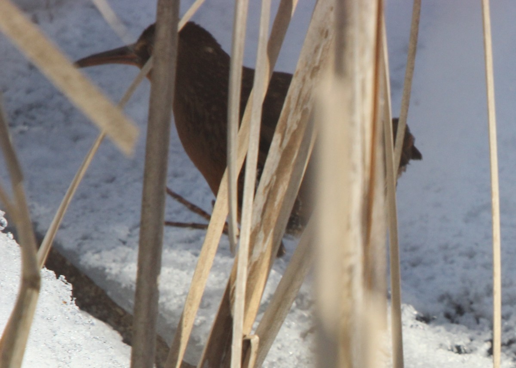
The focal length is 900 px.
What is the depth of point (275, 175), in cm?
30.5
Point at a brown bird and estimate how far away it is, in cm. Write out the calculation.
Pixel: (212, 107)
Edge pixels: (119, 47), (398, 174)
Span in pixels = sqrt((398 - 119)**2 + (174 - 47)**2) = 307 px
Physical span ~ 17.0 cm
Depth = focal length * physical span / span in pixels = 900 * 17.0 / 307 = 49.8 cm
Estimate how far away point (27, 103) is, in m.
0.63
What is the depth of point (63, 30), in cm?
68.0
